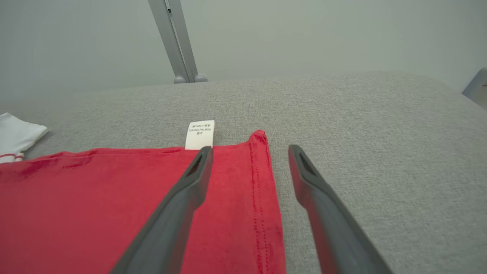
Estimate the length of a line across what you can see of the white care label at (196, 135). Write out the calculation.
True size ≈ 2.6 cm
Edge pixels: (186, 135), (213, 135)
Size in pixels = 213 - 186 = 27 px
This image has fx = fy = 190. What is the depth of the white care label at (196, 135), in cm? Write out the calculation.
Depth = focal length · true size / size in pixels = 190 · 2.6 / 27 = 18.3 cm
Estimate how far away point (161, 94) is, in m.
0.288
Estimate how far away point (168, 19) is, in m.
0.484
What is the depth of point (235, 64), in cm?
57.0
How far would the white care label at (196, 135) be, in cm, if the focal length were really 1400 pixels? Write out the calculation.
Depth = focal length · true size / size in pixels = 1400 · 2.6 / 27 = 134.8 cm
